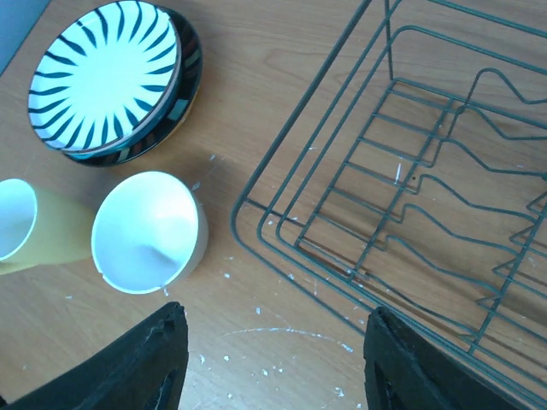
Can you tell me whether the rack at pixel x=411, y=196 or the pale yellow mug is farther from the gripper's fingertips?
(A) the pale yellow mug
(B) the rack
(A) the pale yellow mug
Please indicate whether the striped plate at pixel x=103, y=74 is to the left or right of the robot's gripper in the image.
(A) left
(B) right
(A) left
Imagine sliding the pale yellow mug at pixel x=46, y=226 to where the small white bowl at pixel x=150, y=231 is: how far left/right, up/down and forward/back does it go, by the camera's axes?
(A) 8.0 cm to the right, 0.8 cm down, 5.5 cm forward
(B) 8.0 cm to the left, 0.8 cm down, 5.5 cm forward
(A) 8.0 cm to the right, 0.8 cm down, 5.5 cm forward
In image coordinates, must the striped plate at pixel x=103, y=74 move up or down to reach the rack at pixel x=411, y=196?
(A) down
(B) up
(A) down
Would a 80 cm advance of the gripper push its fingertips past the spot where they're even with the striped plate at pixel x=103, y=74?
(A) No
(B) Yes
(B) Yes
